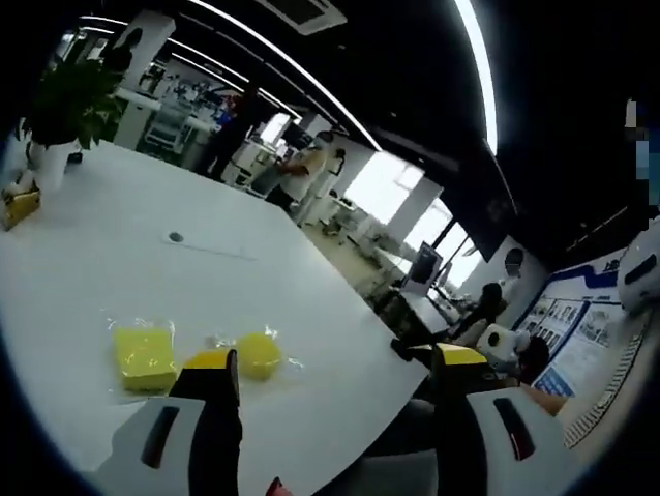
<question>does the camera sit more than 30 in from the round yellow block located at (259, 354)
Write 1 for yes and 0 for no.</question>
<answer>0</answer>
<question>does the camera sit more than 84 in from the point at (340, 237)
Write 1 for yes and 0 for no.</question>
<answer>1</answer>
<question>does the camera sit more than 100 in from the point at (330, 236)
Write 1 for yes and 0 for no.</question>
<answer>1</answer>
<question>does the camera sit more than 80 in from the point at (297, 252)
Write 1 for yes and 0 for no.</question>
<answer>0</answer>
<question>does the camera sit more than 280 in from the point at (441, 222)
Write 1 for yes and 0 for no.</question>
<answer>0</answer>
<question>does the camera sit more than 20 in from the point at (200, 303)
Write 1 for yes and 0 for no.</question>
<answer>0</answer>
